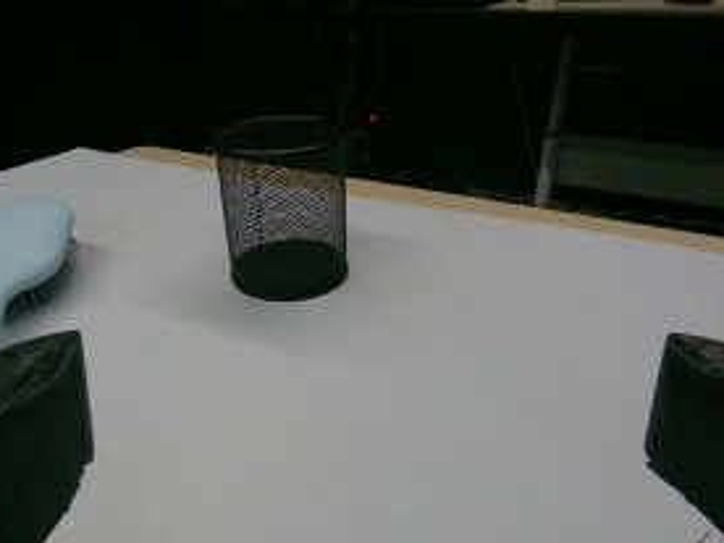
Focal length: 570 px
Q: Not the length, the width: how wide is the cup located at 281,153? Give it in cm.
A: 7.6 cm.
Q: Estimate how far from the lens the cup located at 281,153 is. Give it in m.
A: 0.320 m.
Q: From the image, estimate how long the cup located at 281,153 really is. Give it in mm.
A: 128 mm.
